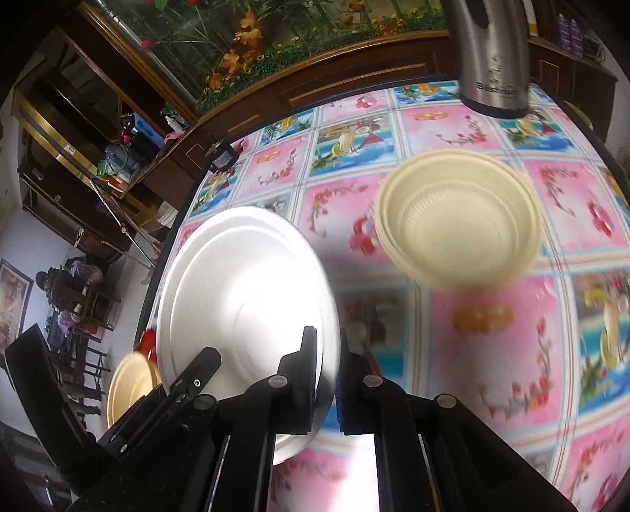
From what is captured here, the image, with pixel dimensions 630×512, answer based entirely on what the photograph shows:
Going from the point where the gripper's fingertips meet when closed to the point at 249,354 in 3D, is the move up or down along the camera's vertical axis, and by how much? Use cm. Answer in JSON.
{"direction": "down", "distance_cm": 2.5}

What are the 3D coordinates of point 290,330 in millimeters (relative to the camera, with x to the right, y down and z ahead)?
(-20, 39, 154)

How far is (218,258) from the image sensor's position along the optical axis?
6.23 inches

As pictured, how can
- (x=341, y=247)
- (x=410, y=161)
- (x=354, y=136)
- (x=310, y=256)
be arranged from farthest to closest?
1. (x=354, y=136)
2. (x=341, y=247)
3. (x=410, y=161)
4. (x=310, y=256)

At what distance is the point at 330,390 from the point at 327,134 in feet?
1.257

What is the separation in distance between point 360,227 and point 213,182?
1.243 ft

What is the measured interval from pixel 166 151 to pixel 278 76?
800mm

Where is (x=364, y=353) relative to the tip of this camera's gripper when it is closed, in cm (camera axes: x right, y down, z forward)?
(3.5, 3.3, 6.4)

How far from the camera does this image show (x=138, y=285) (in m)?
2.112

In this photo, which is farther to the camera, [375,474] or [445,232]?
[445,232]

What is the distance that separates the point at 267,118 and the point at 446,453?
1370 mm

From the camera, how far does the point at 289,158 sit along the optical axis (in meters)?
0.371

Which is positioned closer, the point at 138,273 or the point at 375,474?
the point at 375,474

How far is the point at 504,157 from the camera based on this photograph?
0.674 ft

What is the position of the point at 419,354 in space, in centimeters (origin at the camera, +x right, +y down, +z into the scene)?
(7.8, 6.6, 17.3)

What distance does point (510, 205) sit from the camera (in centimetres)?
16.2

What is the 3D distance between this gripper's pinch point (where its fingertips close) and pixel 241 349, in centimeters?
7.7

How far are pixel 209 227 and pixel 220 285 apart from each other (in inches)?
1.84

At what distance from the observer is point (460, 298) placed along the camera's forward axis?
0.176 m

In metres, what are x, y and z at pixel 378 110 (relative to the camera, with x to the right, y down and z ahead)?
(0.096, -0.269, 0.334)

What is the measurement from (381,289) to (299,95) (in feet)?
3.734

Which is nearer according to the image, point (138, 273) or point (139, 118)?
point (139, 118)

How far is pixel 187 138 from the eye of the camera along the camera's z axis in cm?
109.8

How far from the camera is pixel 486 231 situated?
0.183 metres

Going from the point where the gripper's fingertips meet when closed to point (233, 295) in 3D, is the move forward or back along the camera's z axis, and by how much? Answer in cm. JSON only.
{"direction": "forward", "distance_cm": 4.4}

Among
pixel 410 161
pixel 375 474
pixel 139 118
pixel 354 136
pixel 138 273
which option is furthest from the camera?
pixel 138 273

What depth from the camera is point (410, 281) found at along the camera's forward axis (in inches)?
7.95
